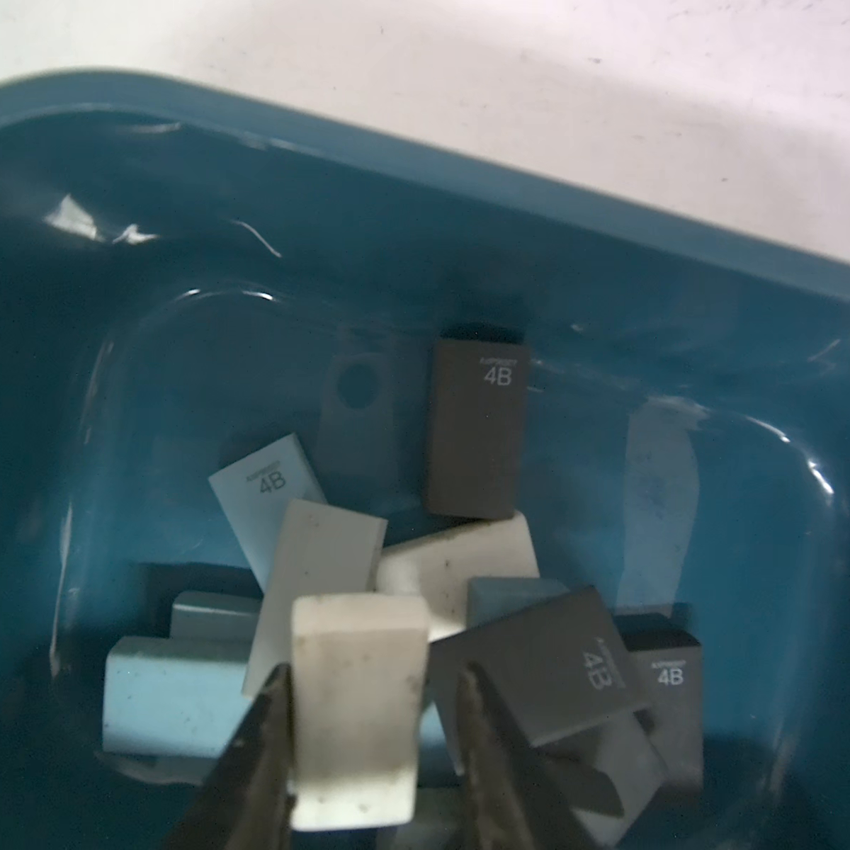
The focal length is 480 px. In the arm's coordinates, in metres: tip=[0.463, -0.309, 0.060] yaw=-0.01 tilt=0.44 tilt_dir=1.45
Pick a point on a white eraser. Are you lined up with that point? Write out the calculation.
White eraser: pixel (354, 735)
Going straight down, the gripper lands at: (381, 688)
Gap right in the picture: about -0.005 m
Gap up in the picture: about -0.001 m
Picture right, in the arm's axes = (cos(yaw), sin(yaw)) = (cos(-0.01), sin(-0.01)) = (1.000, -0.010)
Picture up, in the arm's axes = (-sin(yaw), cos(yaw)) = (0.010, 1.000)
Move = gap right * picture right + gap up * picture up = -0.005 * (1.000, -0.010) + (-0.001) * (0.010, 1.000) = (-0.005, -0.001) m
New position = tip + move = (0.463, -0.309) + (-0.005, -0.001) = (0.458, -0.310) m
Length of the move = sqrt((-0.005)^2 + (-0.001)^2) = 0.005 m
Lined up (within 0.02 m)? 0.005 < 0.02, so yes
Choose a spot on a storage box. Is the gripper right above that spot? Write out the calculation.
Storage box: pixel (591, 213)
Going straight down, the gripper lands at: (381, 688)
Gap right in the picture: about 0.031 m
Gap up in the picture: about 0.079 m
Picture right, in the arm's axes = (cos(yaw), sin(yaw)) = (cos(-0.01), sin(-0.01)) = (1.000, -0.010)
Picture up, in the arm's axes = (-sin(yaw), cos(yaw)) = (0.010, 1.000)
Move = gap right * picture right + gap up * picture up = 0.031 * (1.000, -0.010) + 0.079 * (0.010, 1.000) = (0.032, 0.079) m
New position = tip + move = (0.463, -0.309) + (0.032, 0.079) = (0.495, -0.230) m
Length of the move = sqrt(0.032^2 + 0.079^2) = 0.085 m
Lined up (within 0.02 m)? 0.085 >= 0.02, so no
